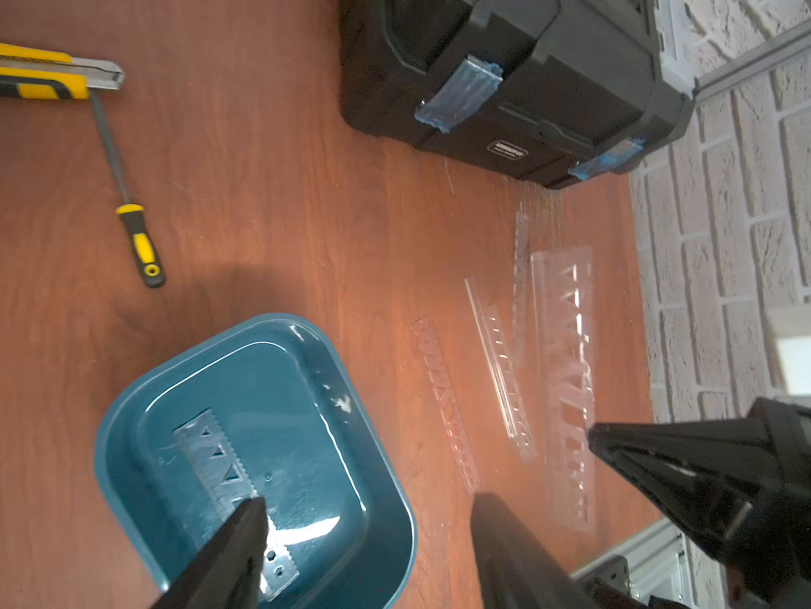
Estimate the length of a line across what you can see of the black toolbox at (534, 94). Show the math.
Actual size ≈ 39.0 cm
Edge pixels: (341, 94), (692, 94)
Size in pixels = 692 - 341 = 351 px
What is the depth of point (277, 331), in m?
0.297
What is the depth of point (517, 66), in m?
0.290
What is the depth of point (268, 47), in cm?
34.1
